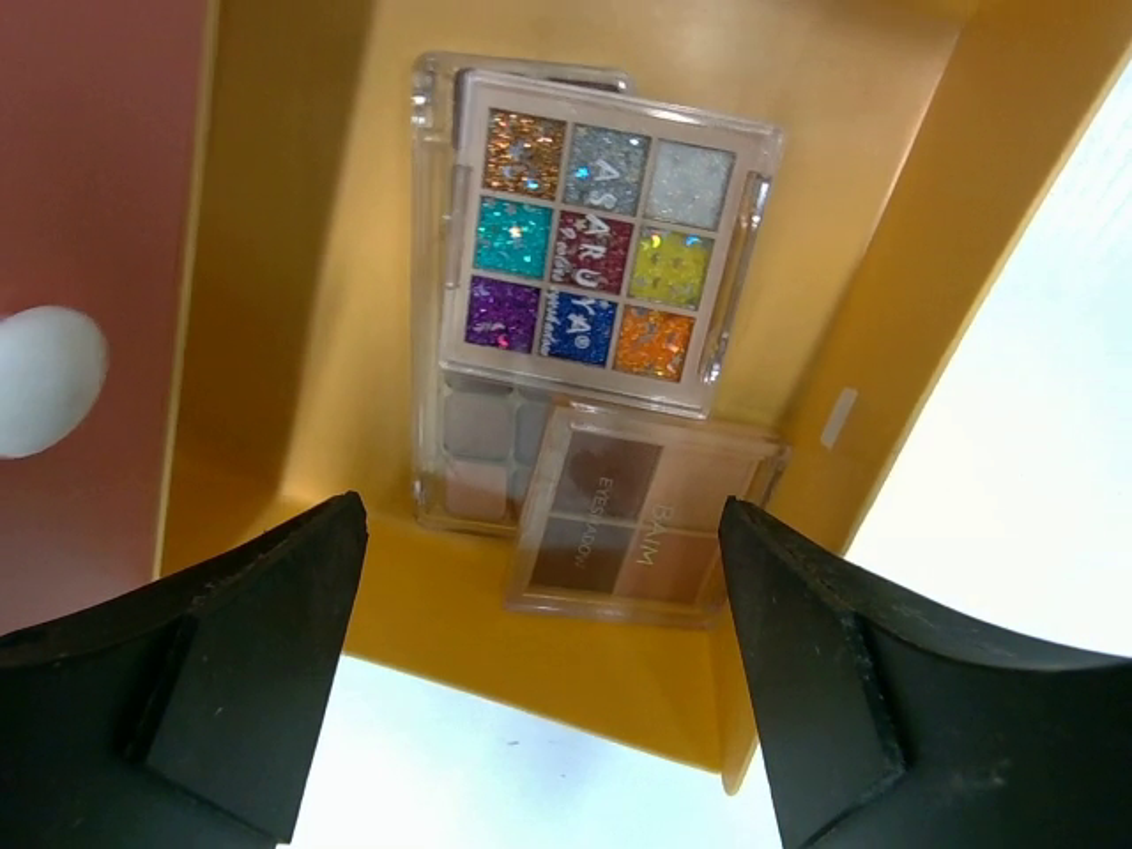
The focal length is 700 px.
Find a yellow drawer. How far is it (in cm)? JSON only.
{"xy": [933, 115], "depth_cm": 15.7}
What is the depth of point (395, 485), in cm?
22.6
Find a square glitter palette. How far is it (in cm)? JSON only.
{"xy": [607, 211], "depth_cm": 16.4}
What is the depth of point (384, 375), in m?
0.211
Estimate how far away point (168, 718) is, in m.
0.079
